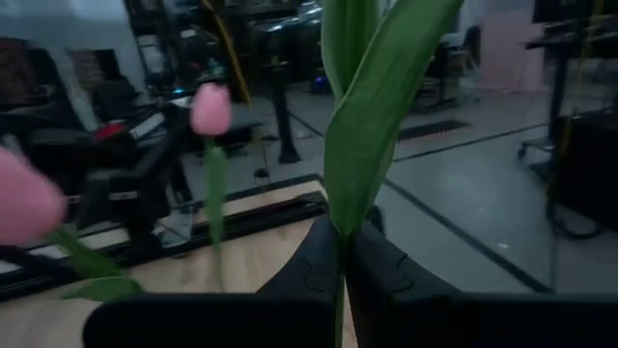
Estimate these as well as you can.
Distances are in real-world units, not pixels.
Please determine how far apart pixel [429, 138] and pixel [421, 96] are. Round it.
1.6 m

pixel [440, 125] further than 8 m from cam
no

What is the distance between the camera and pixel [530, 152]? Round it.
2.7 m

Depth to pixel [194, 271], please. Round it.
0.6 m

